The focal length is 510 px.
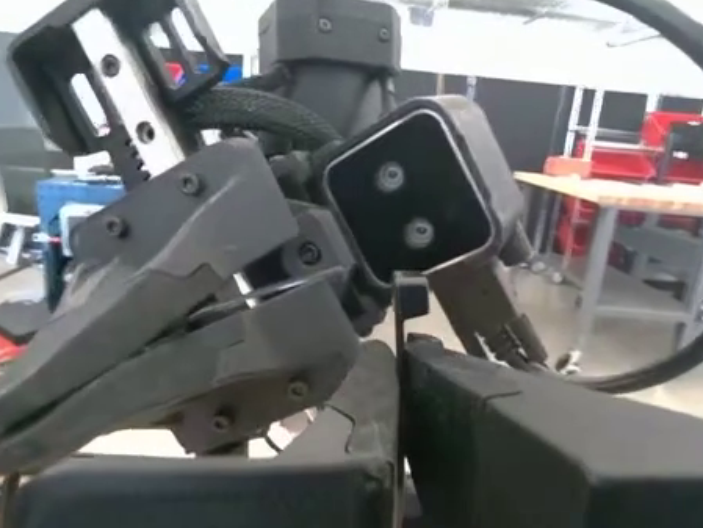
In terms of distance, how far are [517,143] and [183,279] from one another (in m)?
4.85

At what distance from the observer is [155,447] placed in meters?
0.60

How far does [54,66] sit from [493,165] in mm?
131

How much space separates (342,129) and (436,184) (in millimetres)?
82

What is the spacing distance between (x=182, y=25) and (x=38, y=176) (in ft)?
9.88

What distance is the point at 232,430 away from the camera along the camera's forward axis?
13.5 cm

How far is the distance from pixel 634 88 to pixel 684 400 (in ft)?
10.09

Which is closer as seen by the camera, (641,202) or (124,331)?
(124,331)

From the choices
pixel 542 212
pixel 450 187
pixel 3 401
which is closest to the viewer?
pixel 3 401

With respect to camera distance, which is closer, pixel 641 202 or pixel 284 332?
pixel 284 332

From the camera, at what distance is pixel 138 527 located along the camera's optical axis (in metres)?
0.04

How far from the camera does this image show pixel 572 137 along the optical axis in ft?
14.74

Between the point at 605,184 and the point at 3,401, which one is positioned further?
the point at 605,184

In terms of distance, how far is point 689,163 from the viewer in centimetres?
356.0

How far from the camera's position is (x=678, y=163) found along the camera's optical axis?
3.56m

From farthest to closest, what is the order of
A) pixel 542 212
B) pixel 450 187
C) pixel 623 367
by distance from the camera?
pixel 542 212
pixel 623 367
pixel 450 187

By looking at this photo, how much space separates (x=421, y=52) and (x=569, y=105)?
1.40 meters

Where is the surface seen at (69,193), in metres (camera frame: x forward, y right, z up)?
(2.301, -1.295, 0.323)

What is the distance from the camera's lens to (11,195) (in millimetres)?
2594

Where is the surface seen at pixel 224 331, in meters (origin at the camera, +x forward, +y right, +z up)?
(0.103, -0.026, -0.014)

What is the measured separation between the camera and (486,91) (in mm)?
4548

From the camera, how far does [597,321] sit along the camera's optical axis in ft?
12.05

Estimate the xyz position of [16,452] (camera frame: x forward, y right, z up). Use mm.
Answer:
(68, -46, -26)
